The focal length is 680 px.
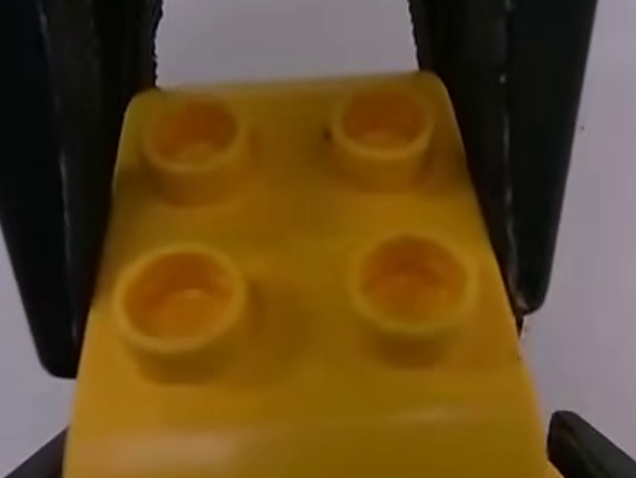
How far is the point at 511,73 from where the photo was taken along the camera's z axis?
53 mm

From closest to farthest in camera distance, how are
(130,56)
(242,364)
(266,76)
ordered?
(242,364) → (130,56) → (266,76)

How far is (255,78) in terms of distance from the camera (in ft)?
0.51

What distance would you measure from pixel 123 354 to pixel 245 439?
1.2 cm

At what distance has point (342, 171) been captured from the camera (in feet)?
0.21

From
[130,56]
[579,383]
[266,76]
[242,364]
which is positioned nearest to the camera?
[242,364]

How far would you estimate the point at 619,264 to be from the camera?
0.400 feet

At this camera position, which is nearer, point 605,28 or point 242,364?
point 242,364

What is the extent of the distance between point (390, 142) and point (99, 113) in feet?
0.09

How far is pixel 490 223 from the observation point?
0.06m

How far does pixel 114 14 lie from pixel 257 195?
30mm

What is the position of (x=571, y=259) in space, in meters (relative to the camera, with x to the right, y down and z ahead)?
(0.046, 0.004, 0.123)

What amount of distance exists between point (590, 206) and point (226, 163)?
0.301 ft

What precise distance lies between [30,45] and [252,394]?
3.0 cm

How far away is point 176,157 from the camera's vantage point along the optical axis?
0.209ft

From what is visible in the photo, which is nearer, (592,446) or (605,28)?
(592,446)

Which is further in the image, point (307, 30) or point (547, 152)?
point (307, 30)

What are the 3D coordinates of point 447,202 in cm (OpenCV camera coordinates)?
(1.2, -0.3, 6.1)

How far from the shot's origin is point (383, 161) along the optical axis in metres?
0.06

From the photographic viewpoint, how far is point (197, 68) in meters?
0.16

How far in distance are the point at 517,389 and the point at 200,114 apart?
0.04 metres

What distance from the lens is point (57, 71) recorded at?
1.93 inches

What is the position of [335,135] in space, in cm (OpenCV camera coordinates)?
(0.2, -1.0, 6.2)
